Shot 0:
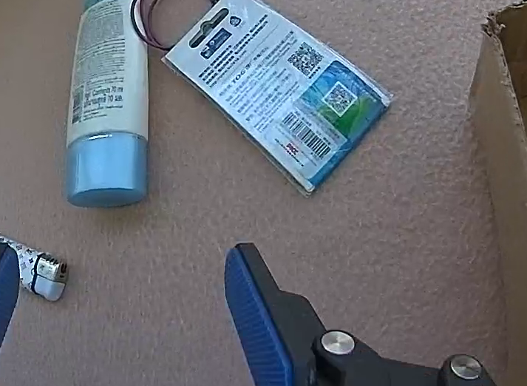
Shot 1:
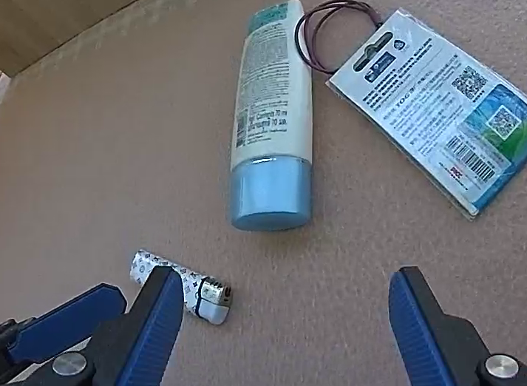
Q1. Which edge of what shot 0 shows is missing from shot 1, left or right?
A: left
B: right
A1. B

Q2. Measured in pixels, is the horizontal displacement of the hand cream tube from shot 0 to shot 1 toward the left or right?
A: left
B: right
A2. B

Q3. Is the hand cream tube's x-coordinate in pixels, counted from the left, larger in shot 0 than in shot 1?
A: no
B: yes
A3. A

